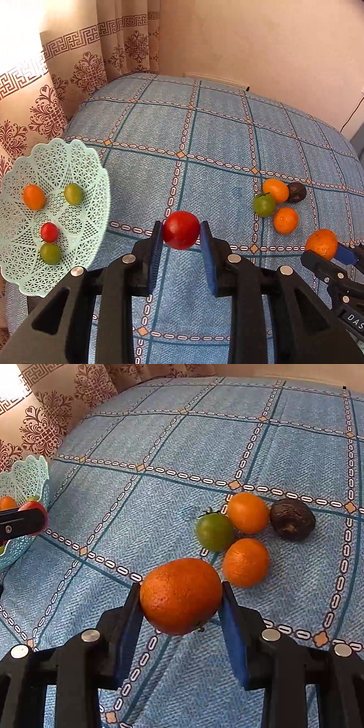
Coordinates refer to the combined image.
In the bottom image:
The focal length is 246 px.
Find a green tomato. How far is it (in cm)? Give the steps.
Location: (215, 531)
Edges: (200, 545), (228, 517)
Span in the image = sqrt((228 - 200)**2 + (545 - 517)**2) = 40 px
Physical span ~ 3.4 cm
Distance = focal length * physical span / span in the image = 246 * 3.4 / 40 = 20.9 cm
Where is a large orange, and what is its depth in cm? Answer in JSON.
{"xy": [180, 596], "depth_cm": 9.5}
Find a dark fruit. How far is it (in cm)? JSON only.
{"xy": [292, 518], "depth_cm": 18.5}
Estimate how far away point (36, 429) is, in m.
0.404
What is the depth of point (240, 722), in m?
0.134
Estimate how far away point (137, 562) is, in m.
0.236
